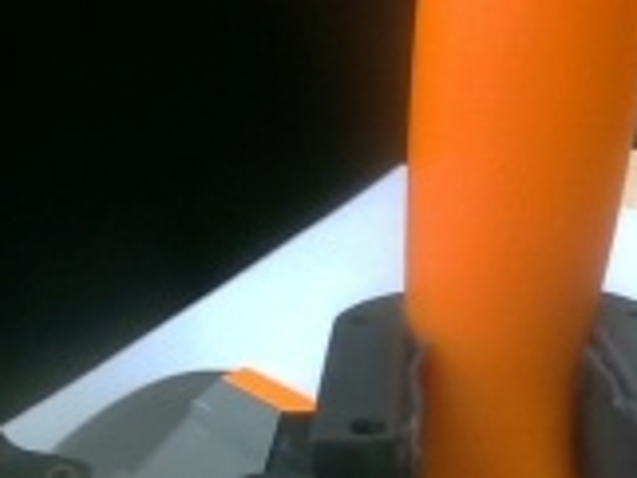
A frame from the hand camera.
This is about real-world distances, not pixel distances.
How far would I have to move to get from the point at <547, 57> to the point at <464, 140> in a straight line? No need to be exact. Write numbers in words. One centimetre.
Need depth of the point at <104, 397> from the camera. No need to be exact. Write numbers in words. Forty-six centimetres.
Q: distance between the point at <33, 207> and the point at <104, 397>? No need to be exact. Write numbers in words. Forty centimetres.
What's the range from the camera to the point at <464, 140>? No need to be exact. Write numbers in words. Eight centimetres.
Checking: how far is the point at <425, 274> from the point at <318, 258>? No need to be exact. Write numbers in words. Forty-three centimetres.
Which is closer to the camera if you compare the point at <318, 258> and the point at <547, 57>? The point at <547, 57>.
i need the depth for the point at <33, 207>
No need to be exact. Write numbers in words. Eighty-two centimetres.
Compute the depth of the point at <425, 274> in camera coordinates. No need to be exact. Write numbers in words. Nine centimetres.
